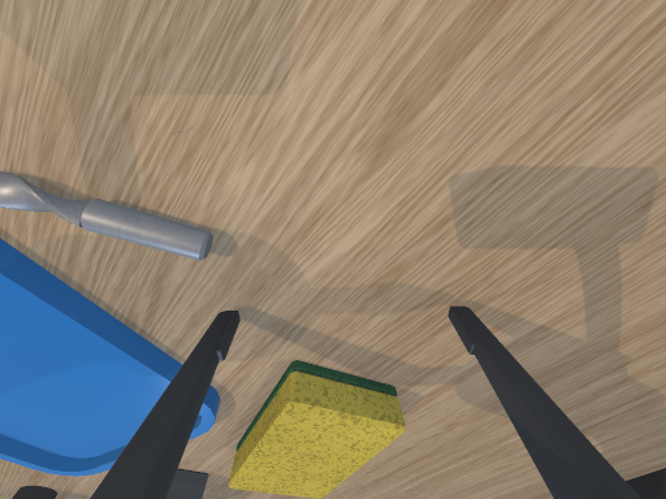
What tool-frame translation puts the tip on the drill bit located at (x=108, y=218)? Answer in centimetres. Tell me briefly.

Should be 8.3 cm to the left, 5.3 cm up and 0.8 cm back.

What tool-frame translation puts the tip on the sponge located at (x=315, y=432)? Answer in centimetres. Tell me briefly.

Should be 1.6 cm to the left, 6.9 cm down and 2.0 cm back.

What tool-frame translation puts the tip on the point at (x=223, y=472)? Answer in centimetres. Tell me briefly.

Should be 10.1 cm to the left, 19.0 cm down and 0.6 cm forward.

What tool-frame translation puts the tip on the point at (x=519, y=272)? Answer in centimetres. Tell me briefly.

Should be 8.5 cm to the right, 1.6 cm up and 0.8 cm forward.

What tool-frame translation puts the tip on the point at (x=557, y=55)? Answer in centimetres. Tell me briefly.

Should be 6.5 cm to the right, 10.1 cm up and 0.7 cm forward.

